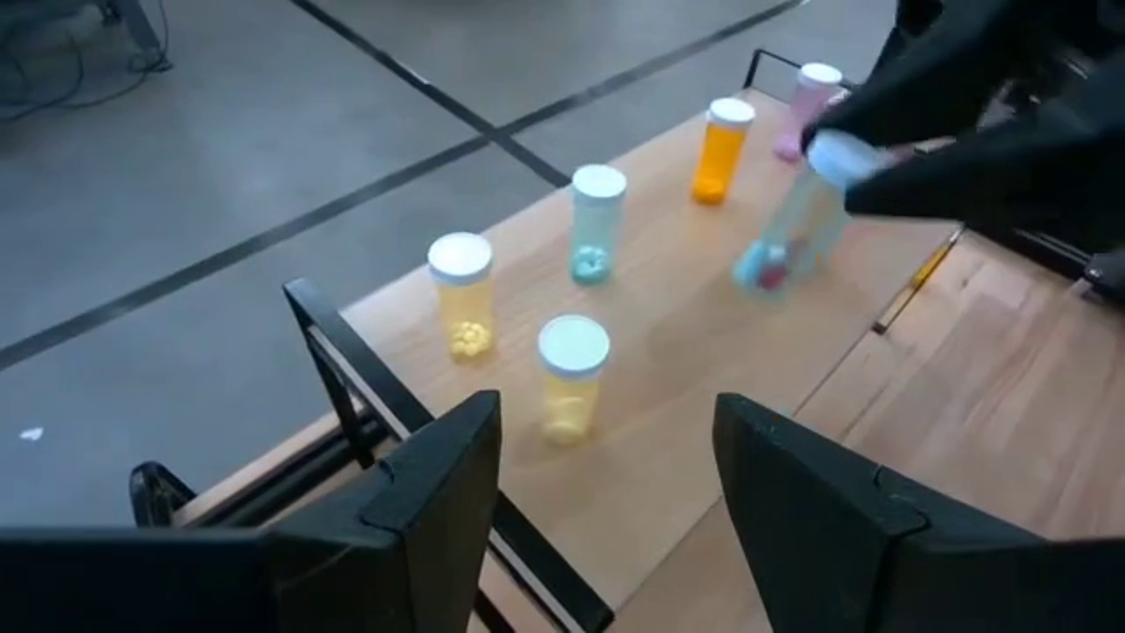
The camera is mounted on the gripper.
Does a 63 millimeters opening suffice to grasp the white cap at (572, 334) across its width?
yes

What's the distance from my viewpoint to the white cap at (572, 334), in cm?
21.5 centimeters

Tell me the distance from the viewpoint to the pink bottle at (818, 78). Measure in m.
0.372 meters

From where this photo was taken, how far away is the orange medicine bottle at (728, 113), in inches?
13.0 inches

